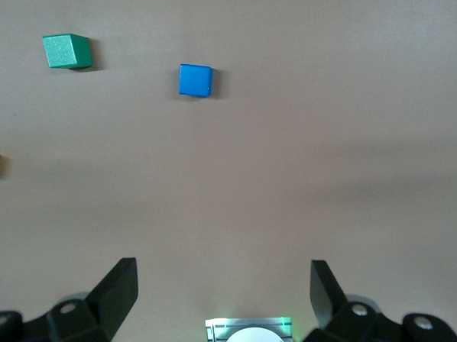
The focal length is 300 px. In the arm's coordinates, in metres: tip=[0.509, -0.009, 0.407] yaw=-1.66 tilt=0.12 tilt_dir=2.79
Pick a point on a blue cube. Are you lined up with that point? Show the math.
Blue cube: at (195, 80)
Where the gripper would land: (245, 141)
Error right in the image: about -0.080 m
Error up in the image: about 0.111 m
Image right, in the arm's axes = (cos(yaw), sin(yaw)) = (cos(-1.66), sin(-1.66)) = (-0.089, -0.996)
Image up, in the arm's axes = (-sin(yaw), cos(yaw)) = (0.996, -0.089)
Move = error right * image right + error up * image up = -0.080 * (-0.089, -0.996) + 0.111 * (0.996, -0.089) = (0.118, 0.070) m
Goal = tip + move = (0.509, -0.009) + (0.118, 0.070) = (0.627, 0.061) m
Distance to move = sqrt(0.118^2 + 0.070^2) = 0.137 m
Lined up (within 0.02 m)? 0.137 >= 0.02, so no
